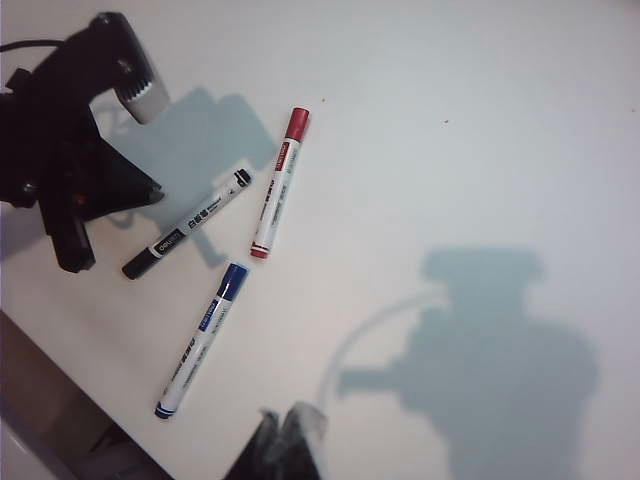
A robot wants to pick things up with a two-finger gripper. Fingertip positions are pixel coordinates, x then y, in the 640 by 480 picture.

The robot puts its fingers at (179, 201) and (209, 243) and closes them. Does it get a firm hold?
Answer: Yes

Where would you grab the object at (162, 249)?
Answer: [[178, 210], [202, 239]]

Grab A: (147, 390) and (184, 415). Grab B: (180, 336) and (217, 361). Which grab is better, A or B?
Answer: B

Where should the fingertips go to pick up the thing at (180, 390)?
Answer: [[186, 330], [220, 349]]

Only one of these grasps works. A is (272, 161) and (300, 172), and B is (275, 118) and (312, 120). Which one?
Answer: A

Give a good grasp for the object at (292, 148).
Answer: [[263, 179], [299, 188]]

